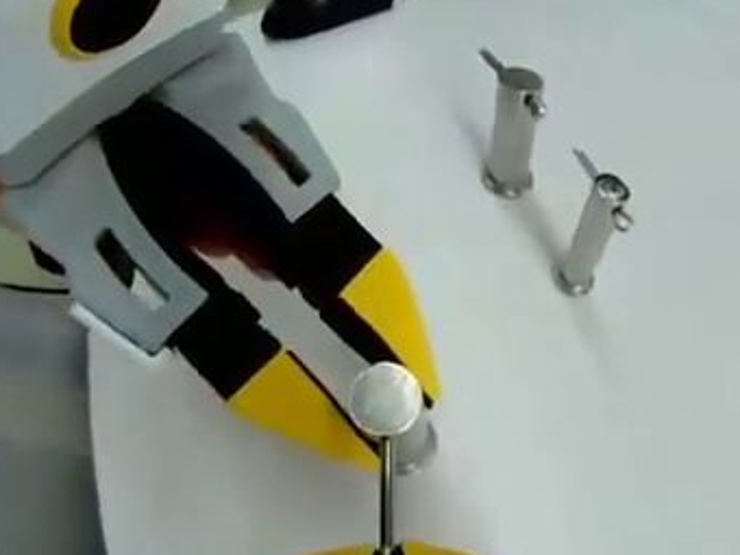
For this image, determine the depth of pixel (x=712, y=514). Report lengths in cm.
About 12.8cm.
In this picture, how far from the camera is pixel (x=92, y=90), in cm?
About 8.0cm.
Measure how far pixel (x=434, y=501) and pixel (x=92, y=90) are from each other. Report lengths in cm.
About 16.4cm.
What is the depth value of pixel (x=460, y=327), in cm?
About 18.7cm.
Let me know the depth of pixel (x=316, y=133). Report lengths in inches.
About 10.3in.
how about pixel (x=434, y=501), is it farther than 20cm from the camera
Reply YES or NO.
NO.
